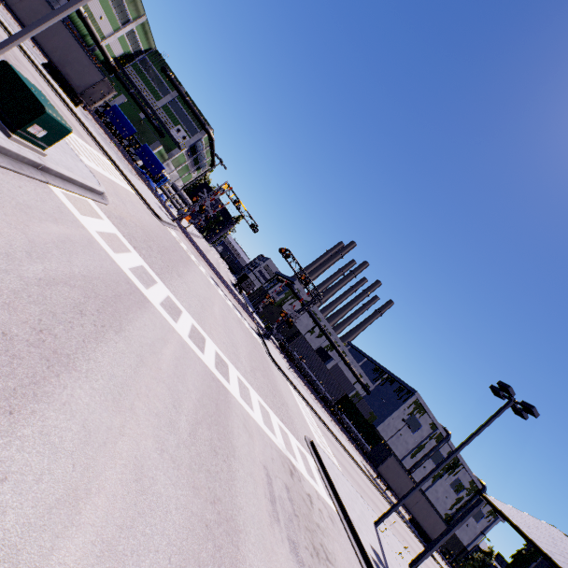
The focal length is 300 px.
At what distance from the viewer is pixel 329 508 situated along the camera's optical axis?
10809mm

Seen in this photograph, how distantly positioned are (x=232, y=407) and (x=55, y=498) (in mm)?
6395

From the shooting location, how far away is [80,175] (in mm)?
10703

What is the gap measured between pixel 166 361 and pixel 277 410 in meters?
9.09

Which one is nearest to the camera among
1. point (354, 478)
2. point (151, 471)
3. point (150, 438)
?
point (151, 471)

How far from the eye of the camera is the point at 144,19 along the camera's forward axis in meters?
45.8

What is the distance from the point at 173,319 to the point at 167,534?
670 cm

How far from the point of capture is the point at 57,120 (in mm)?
7643

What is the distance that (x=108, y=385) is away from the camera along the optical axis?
4.59 metres

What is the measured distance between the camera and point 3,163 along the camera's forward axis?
636cm

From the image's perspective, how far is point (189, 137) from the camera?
56.2m

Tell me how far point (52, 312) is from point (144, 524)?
10.6 feet

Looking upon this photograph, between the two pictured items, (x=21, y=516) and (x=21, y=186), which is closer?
(x=21, y=516)

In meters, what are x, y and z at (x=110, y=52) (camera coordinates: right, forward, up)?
(-27.69, 47.68, 36.90)

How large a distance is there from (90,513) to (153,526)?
0.90 meters

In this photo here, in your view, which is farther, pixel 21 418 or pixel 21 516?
pixel 21 418

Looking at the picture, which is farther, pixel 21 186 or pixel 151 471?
pixel 21 186

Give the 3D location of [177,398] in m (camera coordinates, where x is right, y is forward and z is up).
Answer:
(-2.23, 6.29, -2.40)

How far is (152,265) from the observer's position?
40.1 feet

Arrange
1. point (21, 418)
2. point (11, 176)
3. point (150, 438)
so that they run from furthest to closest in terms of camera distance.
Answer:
1. point (11, 176)
2. point (150, 438)
3. point (21, 418)

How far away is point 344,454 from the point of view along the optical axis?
91.7ft

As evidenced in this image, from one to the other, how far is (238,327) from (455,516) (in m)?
73.0

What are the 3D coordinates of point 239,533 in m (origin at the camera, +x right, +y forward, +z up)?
(-0.74, 4.96, -4.13)
